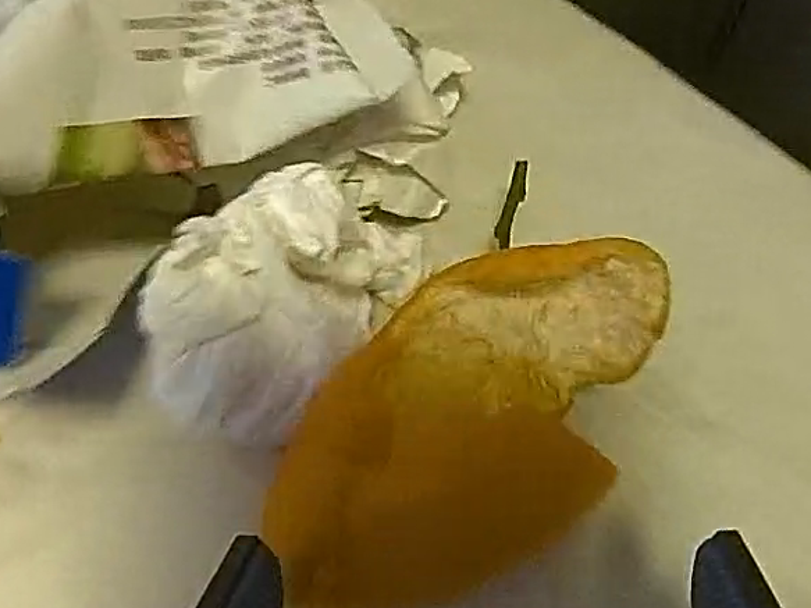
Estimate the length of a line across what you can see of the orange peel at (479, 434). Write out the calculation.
True size: about 4.6 cm
Endpoints: (379, 330), (571, 529)
Apparent size = sqrt((571 - 379)^2 + (529 - 330)^2) = 277 px
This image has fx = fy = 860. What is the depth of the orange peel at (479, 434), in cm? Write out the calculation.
Distance = focal length * true size / apparent size = 860 * 4.6 / 277 = 14.3 cm
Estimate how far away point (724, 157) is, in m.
0.230
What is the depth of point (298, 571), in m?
0.128
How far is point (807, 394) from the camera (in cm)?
18.5
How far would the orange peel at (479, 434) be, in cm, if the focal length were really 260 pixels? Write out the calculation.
Distance = focal length * true size / apparent size = 260 * 4.6 / 277 = 4.3 cm
